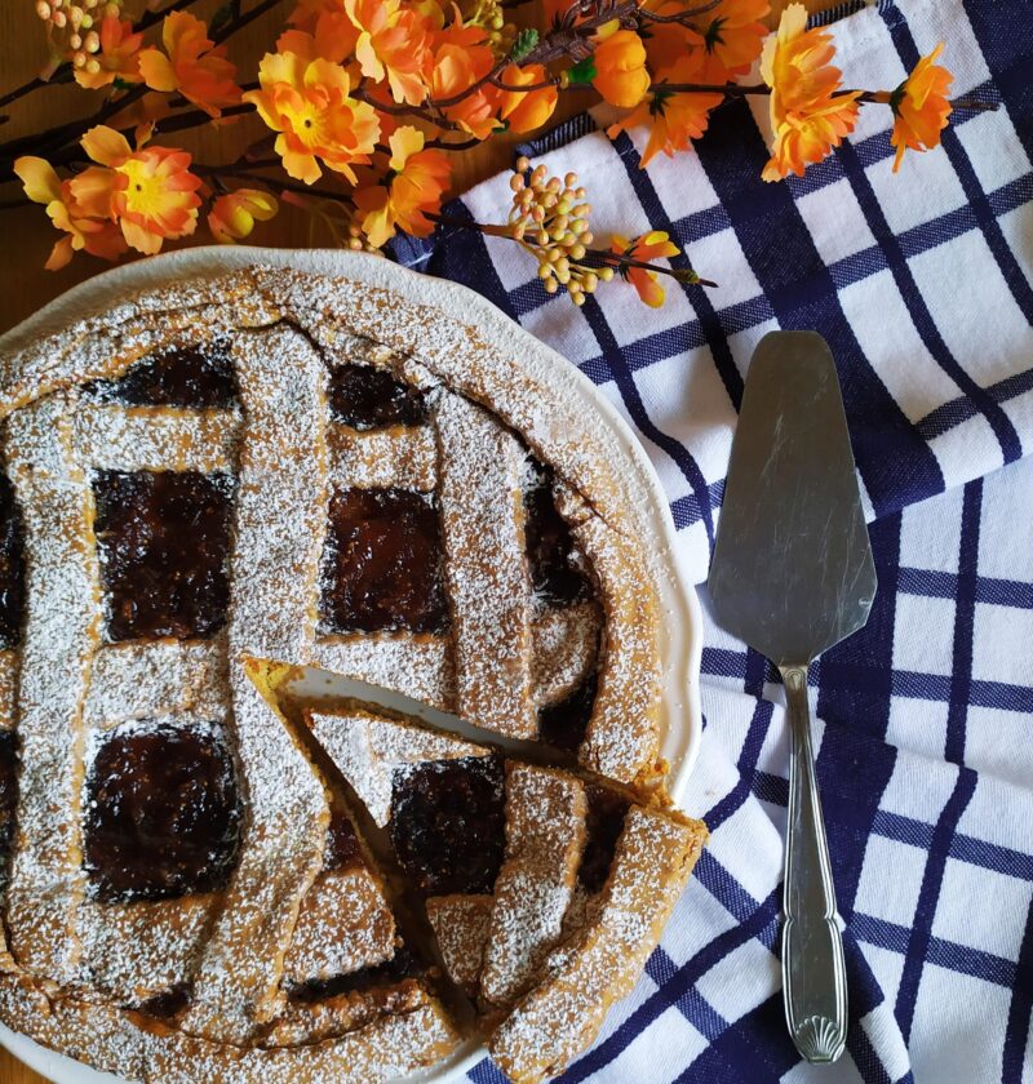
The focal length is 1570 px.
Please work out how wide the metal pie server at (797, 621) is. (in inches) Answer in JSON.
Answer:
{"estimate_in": 2}
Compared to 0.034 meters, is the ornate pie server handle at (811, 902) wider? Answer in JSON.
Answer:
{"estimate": false}
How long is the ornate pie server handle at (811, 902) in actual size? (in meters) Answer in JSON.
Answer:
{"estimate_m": 0.13}
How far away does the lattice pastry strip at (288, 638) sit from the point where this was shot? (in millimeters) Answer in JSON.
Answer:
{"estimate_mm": 494}
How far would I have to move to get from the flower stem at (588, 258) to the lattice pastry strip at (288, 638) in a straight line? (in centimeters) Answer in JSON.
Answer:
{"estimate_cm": 16}
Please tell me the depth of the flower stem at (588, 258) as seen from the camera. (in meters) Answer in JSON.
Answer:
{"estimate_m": 0.53}
